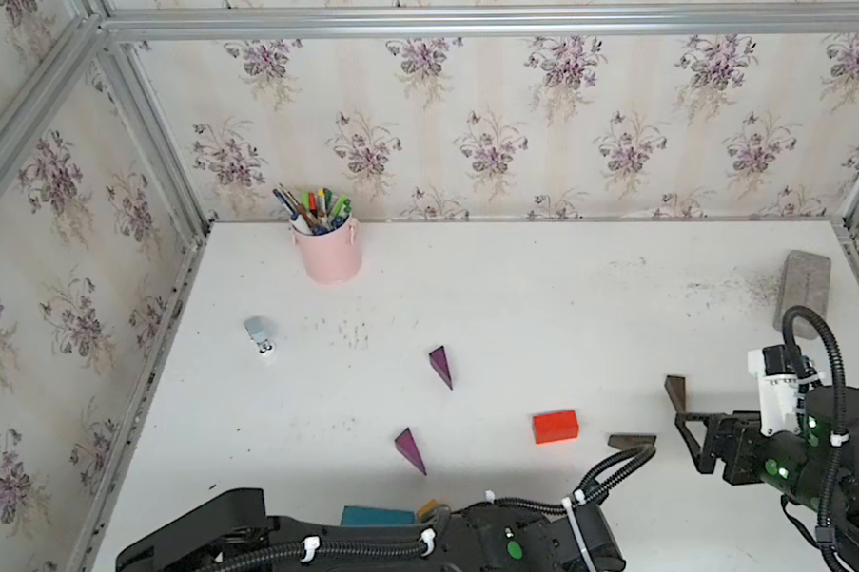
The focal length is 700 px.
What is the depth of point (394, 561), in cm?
50.1
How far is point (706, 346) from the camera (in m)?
1.103
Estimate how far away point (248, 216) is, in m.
1.245
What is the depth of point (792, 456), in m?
0.671
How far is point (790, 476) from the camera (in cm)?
66.4
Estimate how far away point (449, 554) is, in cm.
53.9
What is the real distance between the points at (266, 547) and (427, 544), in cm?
11.8
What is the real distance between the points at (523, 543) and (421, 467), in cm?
31.9
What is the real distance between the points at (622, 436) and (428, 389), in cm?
28.5
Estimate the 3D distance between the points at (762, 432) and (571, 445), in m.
0.309
